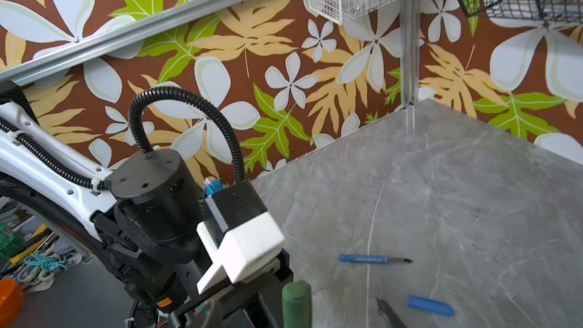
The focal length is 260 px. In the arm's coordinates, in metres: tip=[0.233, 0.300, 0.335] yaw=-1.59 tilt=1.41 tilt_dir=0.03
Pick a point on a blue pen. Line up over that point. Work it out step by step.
Blue pen: at (372, 259)
Where the gripper would land: below the image
Offset right in the image ≈ 0.064 m
Offset up in the image ≈ 0.224 m
Image right, in the arm's axes = (cos(yaw), sin(yaw)) = (cos(-1.59), sin(-1.59)) = (-0.019, -1.000)
Image up, in the arm's axes = (-sin(yaw), cos(yaw)) = (1.000, -0.019)
Move = offset right * image right + offset up * image up = 0.064 * (-0.019, -1.000) + 0.224 * (1.000, -0.019) = (0.223, -0.068) m
Goal = tip + move = (0.233, 0.300) + (0.223, -0.068) = (0.456, 0.232) m
Distance to move = sqrt(0.223^2 + (-0.068)^2) = 0.233 m
Lined up before the move (within 0.02 m)? 0.233 >= 0.02, so no
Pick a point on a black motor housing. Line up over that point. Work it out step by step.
Black motor housing: at (157, 195)
Where the gripper would land: below the image
Offset right in the image ≈ -0.109 m
Offset up in the image ≈ 0.103 m
Image right, in the arm's axes = (cos(yaw), sin(yaw)) = (cos(-1.59), sin(-1.59)) = (-0.019, -1.000)
Image up, in the arm's axes = (-sin(yaw), cos(yaw)) = (1.000, -0.019)
Move = offset right * image right + offset up * image up = -0.109 * (-0.019, -1.000) + 0.103 * (1.000, -0.019) = (0.105, 0.107) m
Goal = tip + move = (0.233, 0.300) + (0.105, 0.107) = (0.338, 0.407) m
Distance to move = sqrt(0.105^2 + 0.107^2) = 0.150 m
Lined up before the move (within 0.02 m)? 0.150 >= 0.02, so no
